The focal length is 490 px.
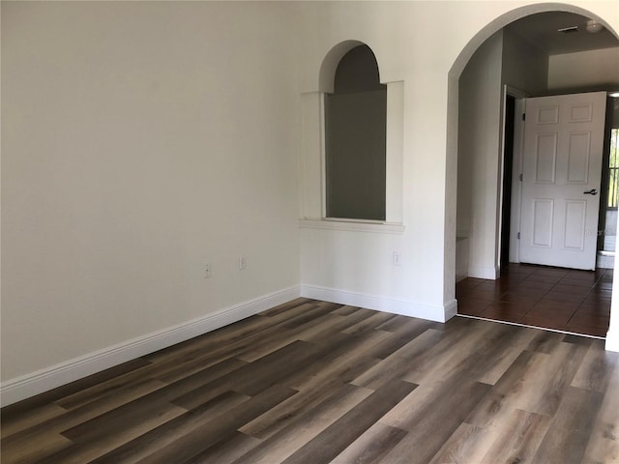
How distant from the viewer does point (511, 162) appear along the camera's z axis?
6.61 m

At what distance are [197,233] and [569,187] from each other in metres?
4.59

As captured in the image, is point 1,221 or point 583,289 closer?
point 1,221

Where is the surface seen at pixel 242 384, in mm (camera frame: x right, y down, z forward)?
(-409, 928, 2984)

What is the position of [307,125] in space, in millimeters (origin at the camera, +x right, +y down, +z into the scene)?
(-23, -1023, 4691)

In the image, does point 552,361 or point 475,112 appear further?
point 475,112

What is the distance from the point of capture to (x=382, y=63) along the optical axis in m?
4.13

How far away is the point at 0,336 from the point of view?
2.66m

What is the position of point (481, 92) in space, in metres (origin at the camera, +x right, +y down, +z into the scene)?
(1.91, -1.55, 5.44)

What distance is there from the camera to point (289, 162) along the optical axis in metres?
4.62

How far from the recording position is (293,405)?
2.71m

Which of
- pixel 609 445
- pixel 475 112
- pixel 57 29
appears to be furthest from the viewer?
pixel 475 112

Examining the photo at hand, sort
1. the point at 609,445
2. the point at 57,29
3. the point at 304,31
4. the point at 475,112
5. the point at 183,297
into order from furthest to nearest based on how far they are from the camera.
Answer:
the point at 475,112 > the point at 304,31 > the point at 183,297 > the point at 57,29 > the point at 609,445

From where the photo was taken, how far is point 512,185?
634 centimetres

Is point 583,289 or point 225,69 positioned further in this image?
point 583,289

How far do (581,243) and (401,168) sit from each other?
3033 millimetres

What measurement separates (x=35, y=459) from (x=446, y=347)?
258 centimetres

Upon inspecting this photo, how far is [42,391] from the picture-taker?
2.87 m

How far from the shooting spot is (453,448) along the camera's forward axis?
7.48 feet

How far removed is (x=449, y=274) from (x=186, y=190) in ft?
7.38

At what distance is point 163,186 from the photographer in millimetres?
3449

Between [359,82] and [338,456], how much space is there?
4171 millimetres

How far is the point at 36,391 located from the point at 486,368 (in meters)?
2.73
